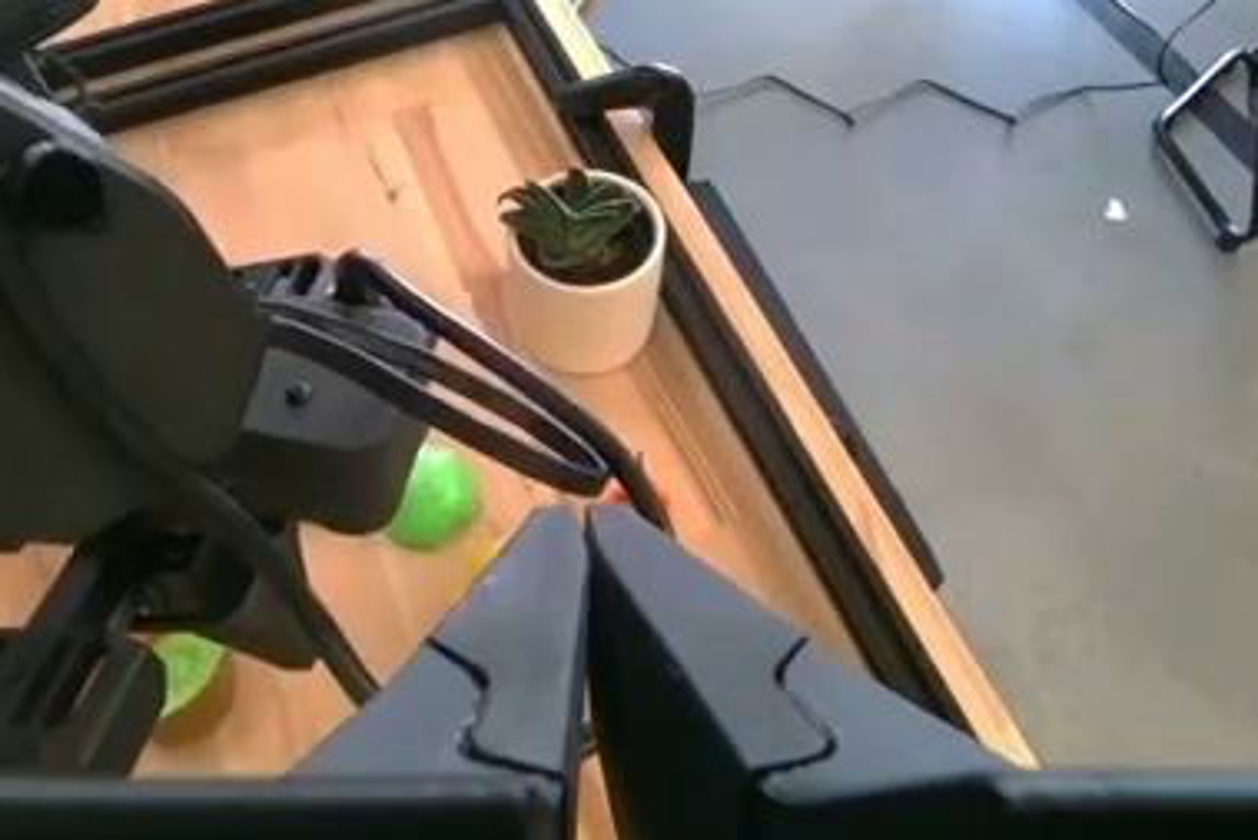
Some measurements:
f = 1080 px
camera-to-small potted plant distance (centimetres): 50.7
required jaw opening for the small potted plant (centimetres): 7.1
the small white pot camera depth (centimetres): 51.7
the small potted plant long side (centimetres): 10.0
